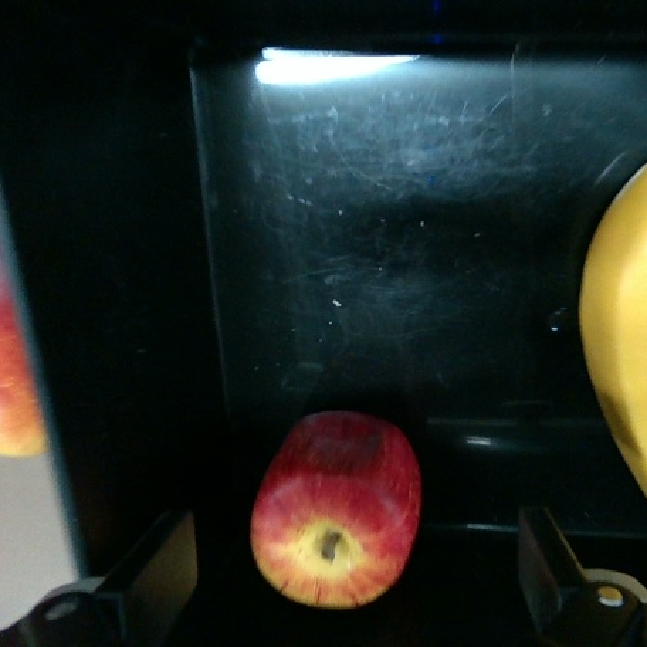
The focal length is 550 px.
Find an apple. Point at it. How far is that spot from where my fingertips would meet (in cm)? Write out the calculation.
Where the fingertips would meet: at (360, 520), depth ≈ 16.4 cm
Apple: at (336, 508), depth ≈ 19.5 cm
Forward = object depth − fingertip depth = 19.5 − 16.4 = 3.1 cm
Right of the fingertips ≈ -1.0 cm
Down from the fingertips ≈ 0.7 cm
Distance = √(forward² + right² + down²) = √(3.1² + (-1.0)² + 0.7²) = 3.3 cm
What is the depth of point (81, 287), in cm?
15.9
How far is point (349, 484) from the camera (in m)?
0.197
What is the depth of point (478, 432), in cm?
25.1
